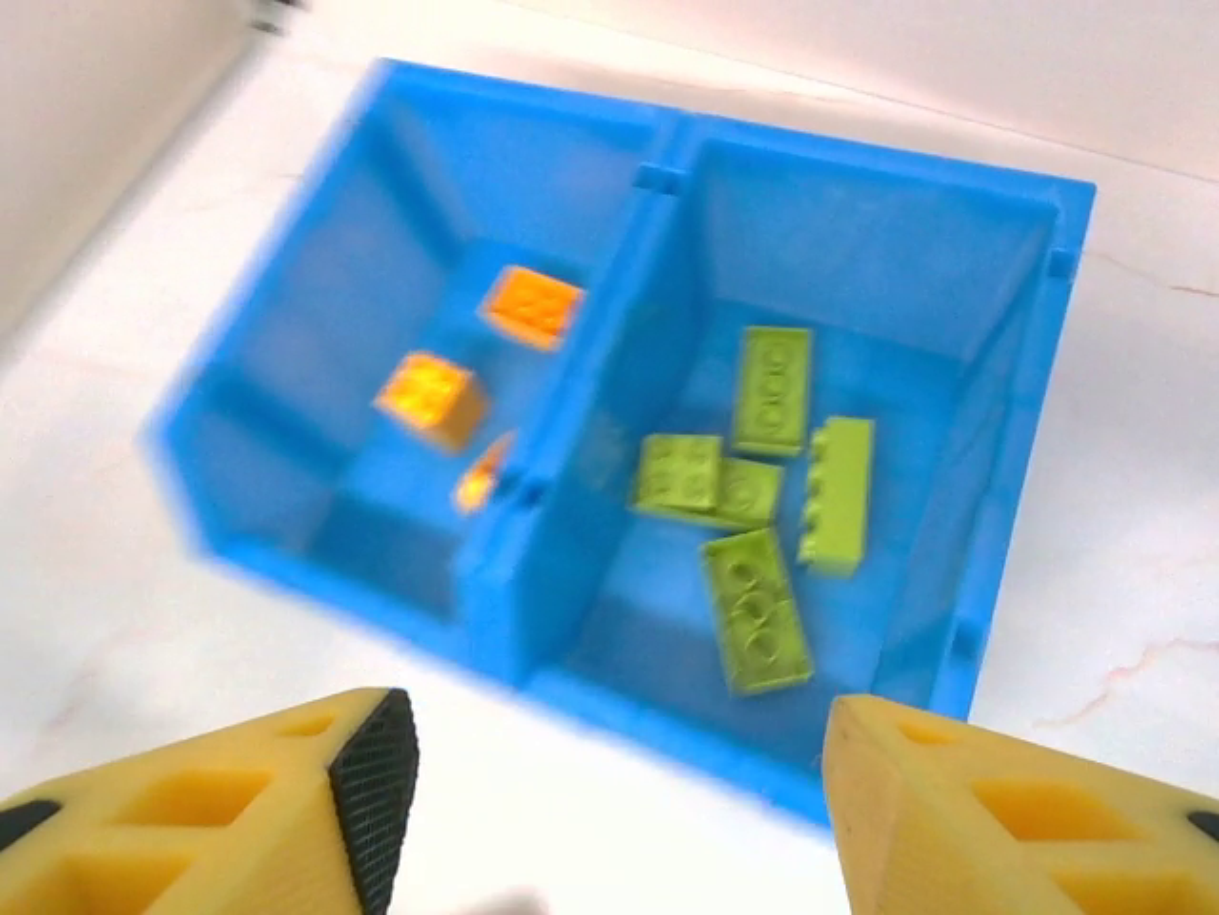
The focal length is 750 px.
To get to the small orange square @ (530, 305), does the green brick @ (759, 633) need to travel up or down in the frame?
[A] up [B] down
[A]
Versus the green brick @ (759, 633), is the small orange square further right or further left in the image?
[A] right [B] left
[B]
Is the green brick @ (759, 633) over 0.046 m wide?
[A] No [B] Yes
[A]
